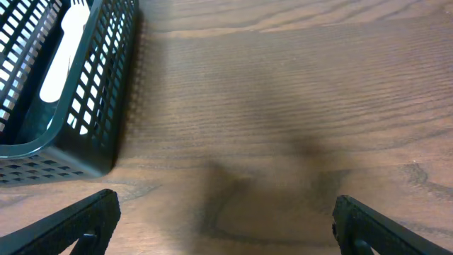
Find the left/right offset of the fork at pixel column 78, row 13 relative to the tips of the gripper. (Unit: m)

Estimate: 0.202 m to the left.

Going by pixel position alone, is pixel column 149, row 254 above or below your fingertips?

Pixel column 149, row 254 appears below the fingertips in the camera image.

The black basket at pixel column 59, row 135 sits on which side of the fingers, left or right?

My answer: left.

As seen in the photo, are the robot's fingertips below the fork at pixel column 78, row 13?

Yes.

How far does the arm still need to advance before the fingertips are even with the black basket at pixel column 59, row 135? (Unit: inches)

2.0 in forward.

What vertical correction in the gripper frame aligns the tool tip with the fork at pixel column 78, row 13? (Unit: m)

It's 0.082 m up in the gripper's frame.

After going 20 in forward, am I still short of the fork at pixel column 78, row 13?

no

